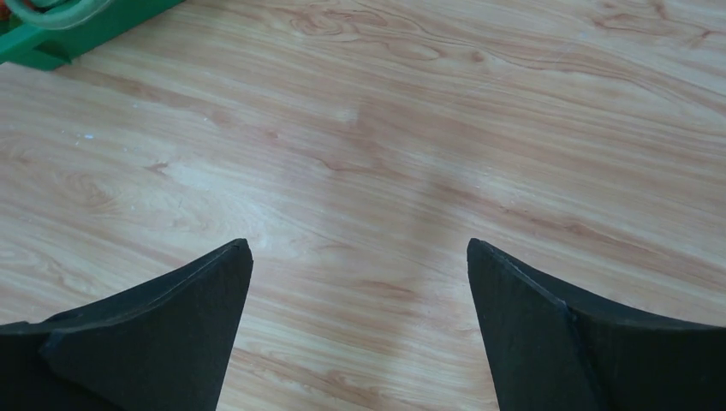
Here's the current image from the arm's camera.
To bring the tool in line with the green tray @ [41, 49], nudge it left.
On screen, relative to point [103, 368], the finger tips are higher.
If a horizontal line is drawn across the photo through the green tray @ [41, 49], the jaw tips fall below it.
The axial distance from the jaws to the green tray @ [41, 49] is 209 mm.
